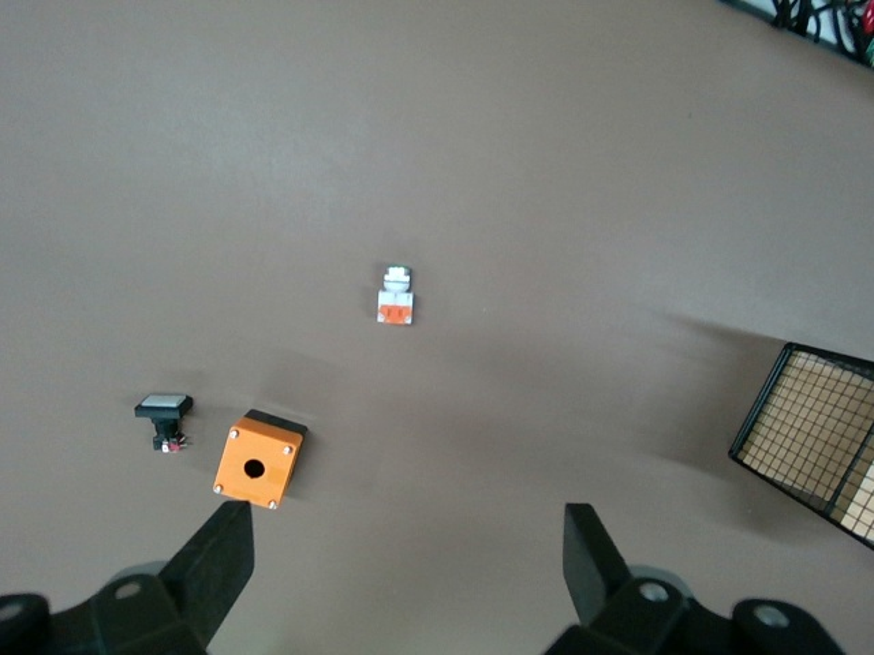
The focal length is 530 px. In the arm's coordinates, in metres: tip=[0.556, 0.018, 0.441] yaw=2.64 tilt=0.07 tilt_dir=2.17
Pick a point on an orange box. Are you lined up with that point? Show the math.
Orange box: at (262, 446)
Going straight down, the gripper lands at: (409, 342)
Gap right in the image ≈ -0.158 m
Gap up in the image ≈ -0.099 m
Image right, in the arm's axes = (cos(yaw), sin(yaw)) = (cos(2.64), sin(2.64)) = (-0.877, 0.481)
Image up, in the arm's axes = (-sin(yaw), cos(yaw)) = (-0.481, -0.877)
Move = gap right · image right + gap up · image up = -0.158 · (-0.877, 0.481) + (-0.099) · (-0.481, -0.877) = (0.186, 0.011) m
New position = tip + move = (0.556, 0.018) + (0.186, 0.011) = (0.742, 0.029) m
Length of the move = √(0.186² + 0.011²) = 0.186 m
Lined up (within 0.02 m)? 0.186 ≥ 0.02, so no
